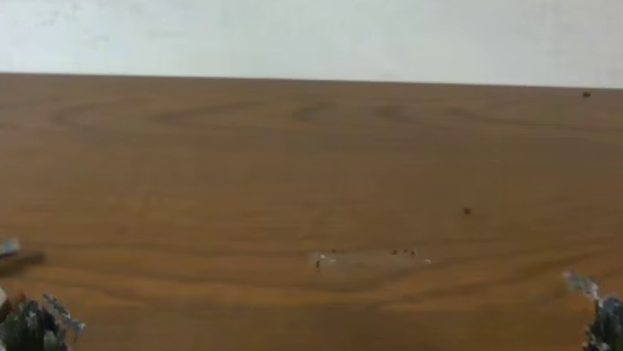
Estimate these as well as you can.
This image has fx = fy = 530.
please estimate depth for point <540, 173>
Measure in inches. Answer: 18.2
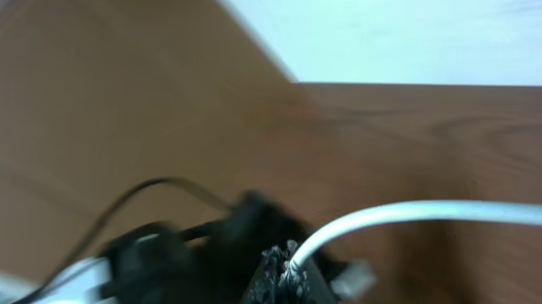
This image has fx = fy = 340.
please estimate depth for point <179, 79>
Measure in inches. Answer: 33.7
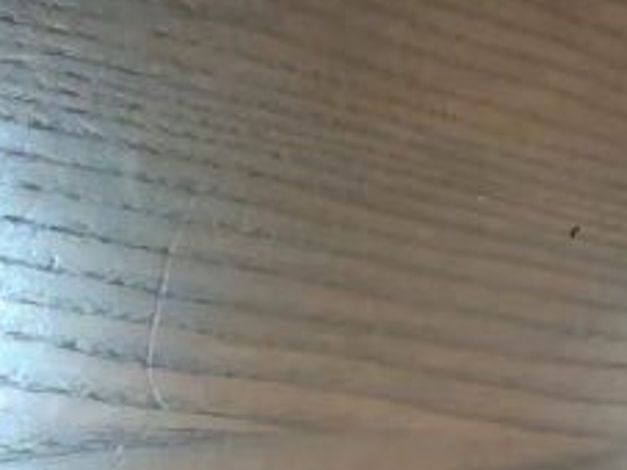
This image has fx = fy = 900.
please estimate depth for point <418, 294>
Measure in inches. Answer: 7.2
